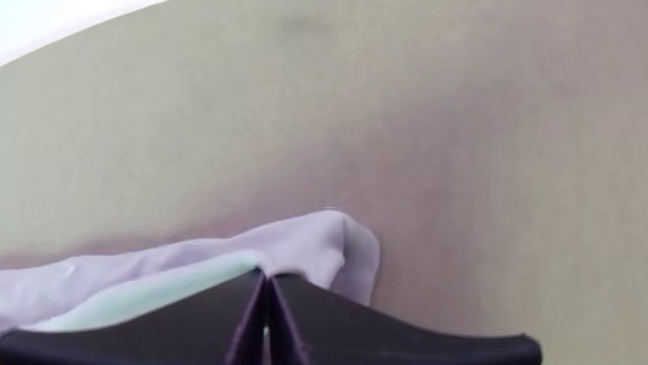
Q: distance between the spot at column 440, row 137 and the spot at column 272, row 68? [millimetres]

About 91 millimetres apart.

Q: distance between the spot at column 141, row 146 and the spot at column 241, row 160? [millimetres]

About 61 millimetres apart.

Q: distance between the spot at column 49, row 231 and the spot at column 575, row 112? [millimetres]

About 314 millimetres apart.

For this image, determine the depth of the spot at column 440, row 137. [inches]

7.0 inches.

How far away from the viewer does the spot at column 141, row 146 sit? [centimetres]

Maybe 20.0 centimetres.

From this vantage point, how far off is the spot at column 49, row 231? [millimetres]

It's about 203 millimetres away.

